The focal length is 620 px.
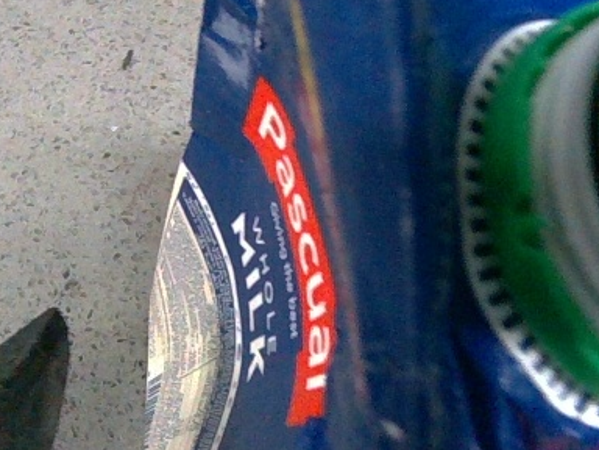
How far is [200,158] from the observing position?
0.117 m

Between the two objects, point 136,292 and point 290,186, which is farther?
point 136,292

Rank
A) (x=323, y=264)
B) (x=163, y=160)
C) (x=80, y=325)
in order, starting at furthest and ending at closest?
1. (x=163, y=160)
2. (x=80, y=325)
3. (x=323, y=264)

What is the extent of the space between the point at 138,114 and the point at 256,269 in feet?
0.550

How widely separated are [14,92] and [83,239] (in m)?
0.070

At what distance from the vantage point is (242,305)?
0.367 ft

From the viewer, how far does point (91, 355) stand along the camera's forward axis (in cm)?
21.0

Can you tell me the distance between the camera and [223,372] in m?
0.114

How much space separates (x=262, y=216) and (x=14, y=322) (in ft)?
0.482

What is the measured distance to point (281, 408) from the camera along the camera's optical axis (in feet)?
0.273

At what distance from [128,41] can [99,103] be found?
35 mm

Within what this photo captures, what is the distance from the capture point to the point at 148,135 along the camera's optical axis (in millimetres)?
250

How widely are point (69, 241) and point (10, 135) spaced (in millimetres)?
51

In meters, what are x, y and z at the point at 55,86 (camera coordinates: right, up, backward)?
(-0.100, 0.057, -0.249)

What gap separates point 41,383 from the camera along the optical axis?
8.6cm

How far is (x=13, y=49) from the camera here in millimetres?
251

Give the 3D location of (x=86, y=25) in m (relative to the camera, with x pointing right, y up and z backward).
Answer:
(-0.093, 0.087, -0.265)

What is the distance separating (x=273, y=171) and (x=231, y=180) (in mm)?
20

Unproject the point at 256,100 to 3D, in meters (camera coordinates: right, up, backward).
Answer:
(-0.006, 0.018, -0.088)

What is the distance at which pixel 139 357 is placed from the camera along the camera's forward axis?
0.702 ft

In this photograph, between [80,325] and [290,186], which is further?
[80,325]

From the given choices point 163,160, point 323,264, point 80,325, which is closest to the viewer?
point 323,264
